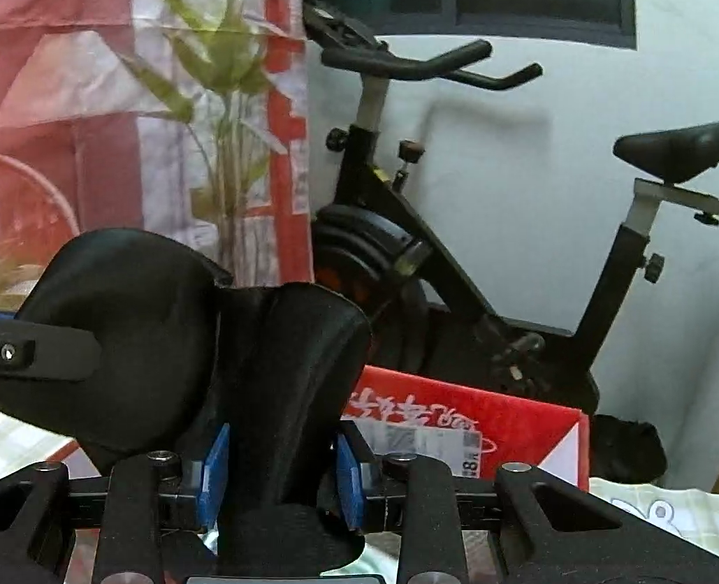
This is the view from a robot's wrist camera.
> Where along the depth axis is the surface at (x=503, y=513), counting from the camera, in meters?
0.083
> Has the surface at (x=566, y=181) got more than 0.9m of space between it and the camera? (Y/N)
Y
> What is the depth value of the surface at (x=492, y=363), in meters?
0.875
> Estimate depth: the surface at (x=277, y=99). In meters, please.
0.913
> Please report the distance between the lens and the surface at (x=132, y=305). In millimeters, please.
160
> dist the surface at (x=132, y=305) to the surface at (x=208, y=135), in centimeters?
71.3
